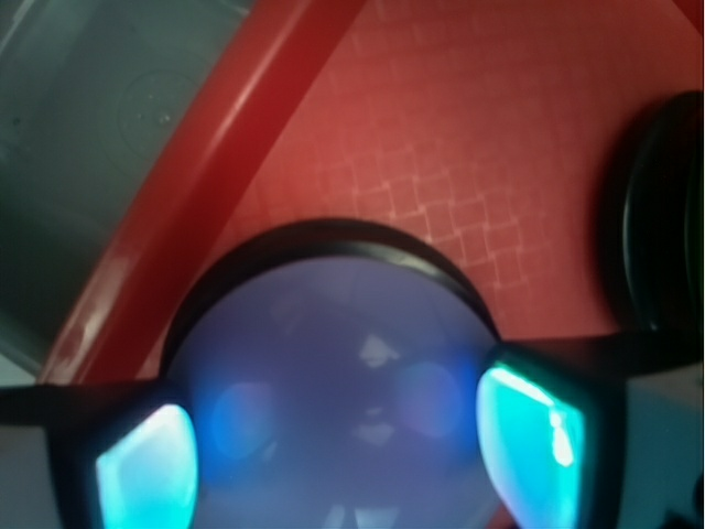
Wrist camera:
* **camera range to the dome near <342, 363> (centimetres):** 7
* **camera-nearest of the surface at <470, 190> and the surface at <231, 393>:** surface at <231, 393>
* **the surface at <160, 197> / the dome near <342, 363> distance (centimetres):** 5
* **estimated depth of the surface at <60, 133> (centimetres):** 9
